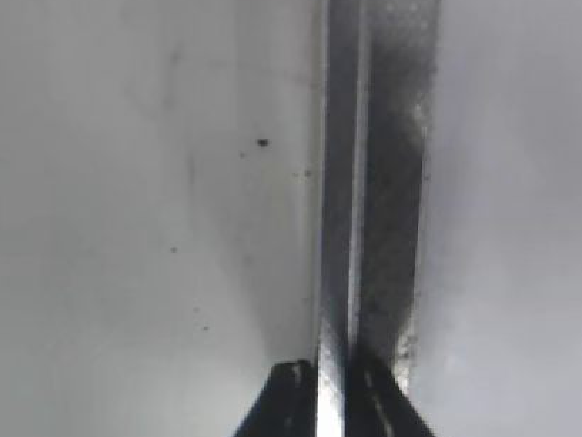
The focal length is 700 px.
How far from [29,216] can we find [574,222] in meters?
0.088

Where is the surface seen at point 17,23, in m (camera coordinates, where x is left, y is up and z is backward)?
(0.040, 0.028, -0.105)

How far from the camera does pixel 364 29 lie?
0.103 m

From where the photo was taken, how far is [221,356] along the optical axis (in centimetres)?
12.3

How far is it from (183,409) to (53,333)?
26 millimetres

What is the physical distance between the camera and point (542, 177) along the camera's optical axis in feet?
0.360

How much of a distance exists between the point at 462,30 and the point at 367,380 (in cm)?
5.4

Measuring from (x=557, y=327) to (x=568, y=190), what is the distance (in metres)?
0.024

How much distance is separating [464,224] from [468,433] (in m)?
0.040

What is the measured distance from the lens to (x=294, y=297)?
119mm

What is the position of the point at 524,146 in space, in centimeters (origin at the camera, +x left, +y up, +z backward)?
(-3.6, 1.1, -10.8)

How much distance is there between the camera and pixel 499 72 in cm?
10.4

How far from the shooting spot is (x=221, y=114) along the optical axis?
0.109 meters

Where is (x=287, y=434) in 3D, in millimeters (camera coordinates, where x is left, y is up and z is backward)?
(0, -28, -90)

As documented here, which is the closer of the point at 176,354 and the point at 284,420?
the point at 284,420

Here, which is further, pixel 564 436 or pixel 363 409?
pixel 564 436

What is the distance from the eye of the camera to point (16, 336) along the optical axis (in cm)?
12.2

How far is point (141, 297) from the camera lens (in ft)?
0.392

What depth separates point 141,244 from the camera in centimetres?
11.6
